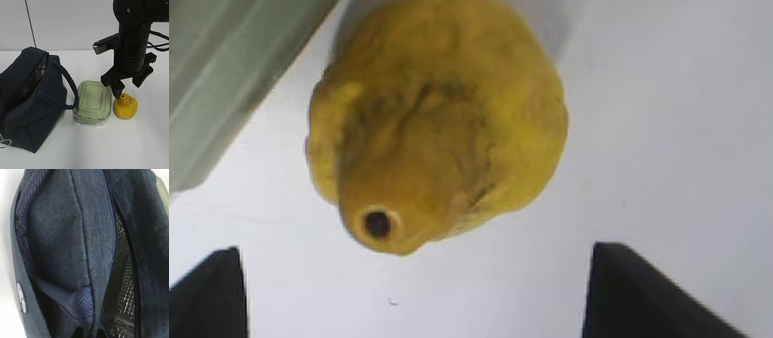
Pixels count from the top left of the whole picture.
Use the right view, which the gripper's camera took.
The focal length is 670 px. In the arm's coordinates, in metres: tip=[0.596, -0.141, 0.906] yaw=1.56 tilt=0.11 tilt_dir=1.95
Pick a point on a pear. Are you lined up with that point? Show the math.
Pear: at (443, 124)
Going straight down, the gripper lands at: (407, 249)
Gap right in the picture ~ 0.010 m
Gap up in the picture ~ 0.020 m
Picture right, in the arm's axes = (cos(yaw), sin(yaw)) = (cos(1.56), sin(1.56)) = (0.011, 1.000)
Picture up, in the arm's axes = (-sin(yaw), cos(yaw)) = (-1.000, 0.011)
Move = gap right * picture right + gap up * picture up = 0.010 * (0.011, 1.000) + 0.020 * (-1.000, 0.011) = (-0.020, 0.010) m
New position = tip + move = (0.596, -0.141) + (-0.020, 0.010) = (0.576, -0.131) m
Distance to move = sqrt((-0.020)**2 + 0.010**2) = 0.022 m
Lined up (within 0.02 m)? 0.022 >= 0.02, so no
